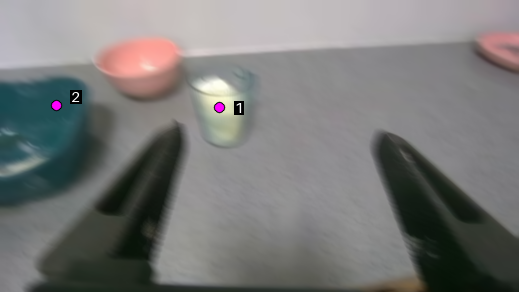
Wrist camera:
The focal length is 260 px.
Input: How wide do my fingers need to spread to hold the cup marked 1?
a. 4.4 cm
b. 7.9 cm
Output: b
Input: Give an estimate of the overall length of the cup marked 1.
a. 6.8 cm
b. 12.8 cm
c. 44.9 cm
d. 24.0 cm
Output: b
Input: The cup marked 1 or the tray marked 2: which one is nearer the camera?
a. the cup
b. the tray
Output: a
